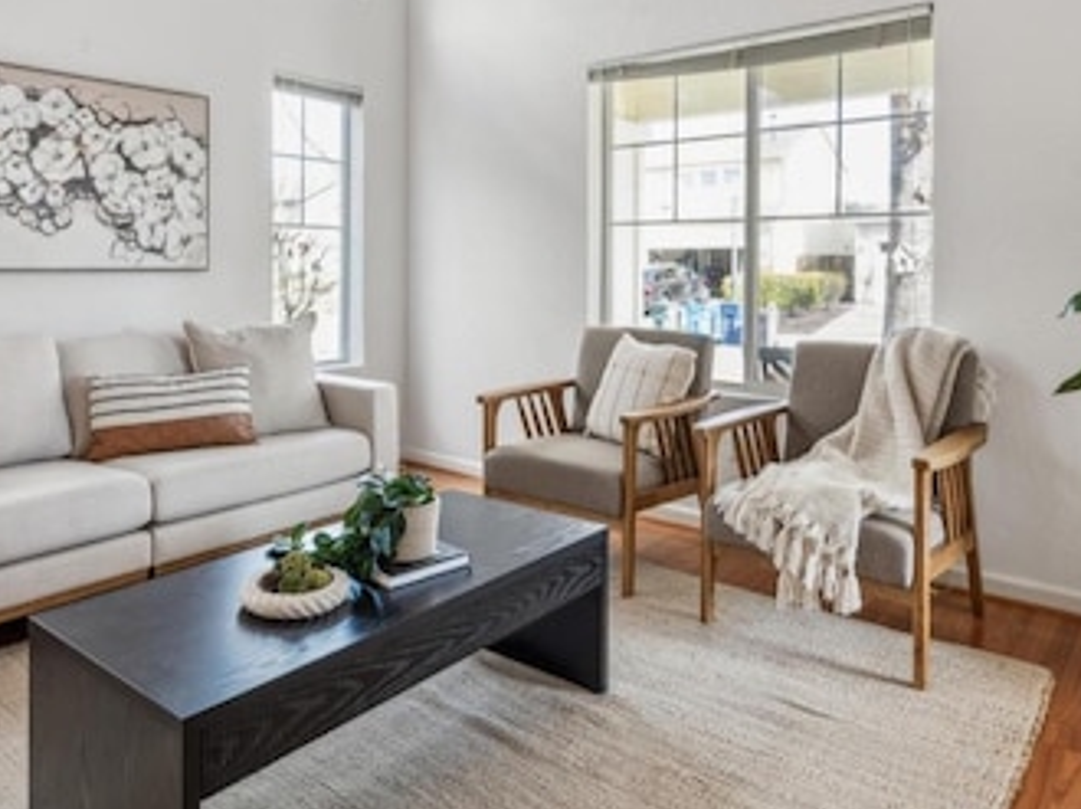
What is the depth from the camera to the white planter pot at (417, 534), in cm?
204.1
